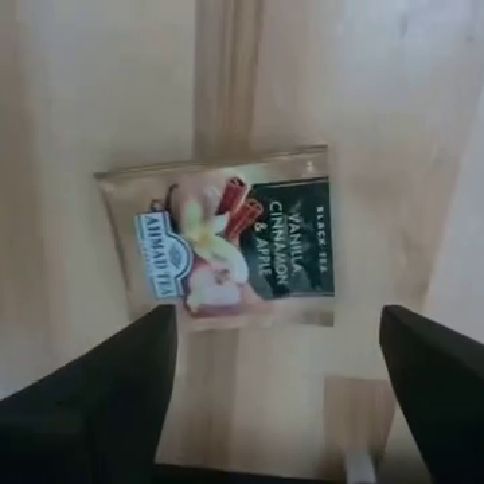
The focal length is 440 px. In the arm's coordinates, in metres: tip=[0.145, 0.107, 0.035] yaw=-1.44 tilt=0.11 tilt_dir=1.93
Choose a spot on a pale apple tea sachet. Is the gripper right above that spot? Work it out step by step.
Pale apple tea sachet: pixel (223, 226)
Going straight down, the gripper lands at: (282, 252)
Offset right in the image ≈ -0.020 m
Offset up in the image ≈ 0.009 m
Image right, in the arm's axes = (cos(yaw), sin(yaw)) = (cos(-1.44), sin(-1.44)) = (0.130, -0.991)
Image up, in the arm's axes = (-sin(yaw), cos(yaw)) = (0.991, 0.130)
Move = offset right · image right + offset up · image up = -0.020 · (0.130, -0.991) + 0.009 · (0.991, 0.130) = (0.006, 0.021) m
New position = tip + move = (0.145, 0.107) + (0.006, 0.021) = (0.151, 0.128) m
Length of the move = √(0.006² + 0.021²) = 0.022 m
Lined up (within 0.02 m)? 0.022 ≥ 0.02, so no
